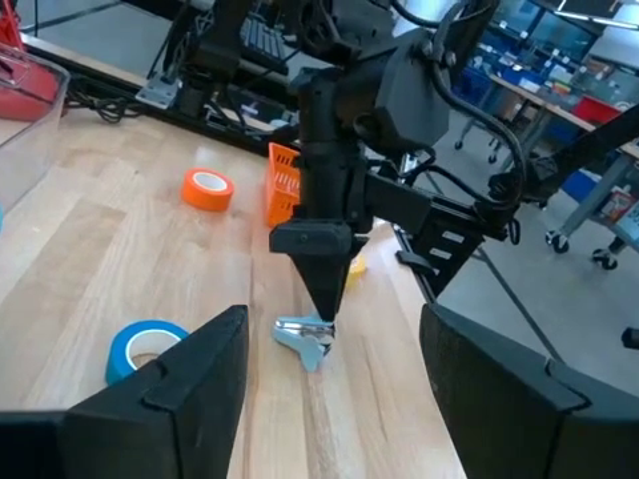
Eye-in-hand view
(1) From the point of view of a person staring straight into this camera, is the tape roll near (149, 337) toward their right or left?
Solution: Right
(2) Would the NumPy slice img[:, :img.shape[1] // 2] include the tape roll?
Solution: Yes
